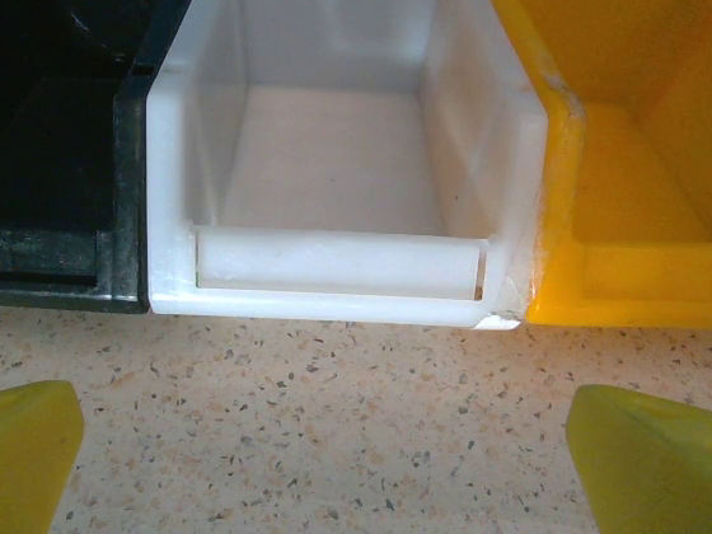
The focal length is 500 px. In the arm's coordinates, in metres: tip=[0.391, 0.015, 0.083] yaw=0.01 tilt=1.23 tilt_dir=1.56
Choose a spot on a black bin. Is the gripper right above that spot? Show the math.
Black bin: at (42, 34)
Where the gripper would land: (309, 512)
Gap right in the image ≈ -0.154 m
Gap up in the image ≈ 0.224 m
Image right, in the arm's axes = (cos(yaw), sin(yaw)) = (cos(0.01), sin(0.01)) = (1.000, 0.010)
Image up, in the arm's axes = (-sin(yaw), cos(yaw)) = (-0.010, 1.000)
Move = gap right × image right + gap up × image up = -0.154 × (1.000, 0.010) + 0.224 × (-0.010, 1.000) = (-0.156, 0.222) m
Goal = tip + move = (0.391, 0.015) + (-0.156, 0.222) = (0.235, 0.237) m
Distance to move = √((-0.156)² + 0.222²) = 0.271 m
Lined up (within 0.02 m)? 0.271 ≥ 0.02, so no
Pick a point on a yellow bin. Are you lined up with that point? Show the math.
Yellow bin: at (616, 37)
Where the gripper would land: (309, 512)
Gap right in the image ≈ 0.157 m
Gap up in the image ≈ 0.215 m
Image right, in the arm's axes = (cos(yaw), sin(yaw)) = (cos(0.01), sin(0.01)) = (1.000, 0.010)
Image up, in the arm's axes = (-sin(yaw), cos(yaw)) = (-0.010, 1.000)
Move = gap right × image right + gap up × image up = 0.157 × (1.000, 0.010) + 0.215 × (-0.010, 1.000) = (0.155, 0.217) m
Goal = tip + move = (0.391, 0.015) + (0.155, 0.217) = (0.546, 0.232) m
Distance to move = √(0.155² + 0.217²) = 0.267 m
Lined up (within 0.02 m)? 0.267 ≥ 0.02, so no
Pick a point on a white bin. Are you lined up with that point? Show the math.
White bin: at (347, 120)
Where the gripper would land: (309, 512)
Gap right in the image ≈ 0.017 m
Gap up in the image ≈ 0.195 m
Image right, in the arm's axes = (cos(yaw), sin(yaw)) = (cos(0.01), sin(0.01)) = (1.000, 0.010)
Image up, in the arm's axes = (-sin(yaw), cos(yaw)) = (-0.010, 1.000)
Move = gap right × image right + gap up × image up = 0.017 × (1.000, 0.010) + 0.195 × (-0.010, 1.000) = (0.015, 0.195) m
Goal = tip + move = (0.391, 0.015) + (0.015, 0.195) = (0.406, 0.210) m
Distance to move = √(0.015² + 0.195²) = 0.196 m
Lined up (within 0.02 m)? 0.196 ≥ 0.02, so no
